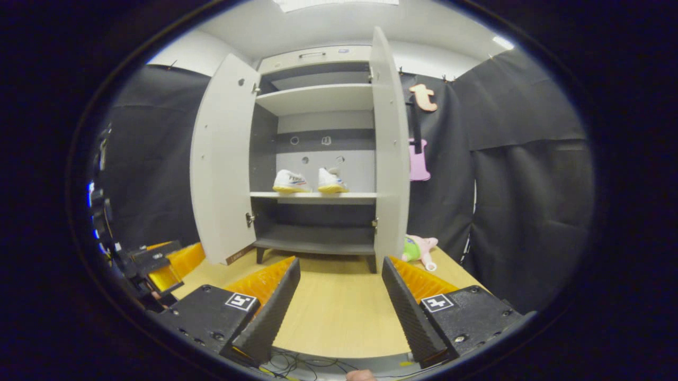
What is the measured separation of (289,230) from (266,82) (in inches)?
31.50

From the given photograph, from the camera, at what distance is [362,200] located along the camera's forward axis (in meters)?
0.79

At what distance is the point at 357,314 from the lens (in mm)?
349

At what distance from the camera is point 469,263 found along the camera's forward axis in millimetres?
928

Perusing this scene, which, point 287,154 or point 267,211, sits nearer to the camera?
point 267,211

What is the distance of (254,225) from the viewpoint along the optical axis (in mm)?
601

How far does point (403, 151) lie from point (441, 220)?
3.204ft

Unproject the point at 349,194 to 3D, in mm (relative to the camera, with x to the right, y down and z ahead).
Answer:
(28, -1, 528)

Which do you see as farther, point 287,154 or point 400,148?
point 287,154

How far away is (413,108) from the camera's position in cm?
87.0

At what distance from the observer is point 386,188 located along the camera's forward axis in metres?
0.40

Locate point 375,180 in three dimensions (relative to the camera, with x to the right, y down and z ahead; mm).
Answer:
(164, -75, 783)

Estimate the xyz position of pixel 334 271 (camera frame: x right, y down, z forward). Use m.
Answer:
(-0.024, 0.329, 0.587)

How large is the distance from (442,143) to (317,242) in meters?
1.02

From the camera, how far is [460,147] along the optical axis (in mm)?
906

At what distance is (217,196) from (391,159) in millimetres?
478

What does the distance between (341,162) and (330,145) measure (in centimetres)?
10.9

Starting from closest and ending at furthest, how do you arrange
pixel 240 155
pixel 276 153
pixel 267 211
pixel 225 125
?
1. pixel 225 125
2. pixel 240 155
3. pixel 267 211
4. pixel 276 153

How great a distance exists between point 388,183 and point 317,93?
50.0 cm

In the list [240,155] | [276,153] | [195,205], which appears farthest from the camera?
[276,153]

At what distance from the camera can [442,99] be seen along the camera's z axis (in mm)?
882

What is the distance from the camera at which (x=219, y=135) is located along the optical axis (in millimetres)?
378
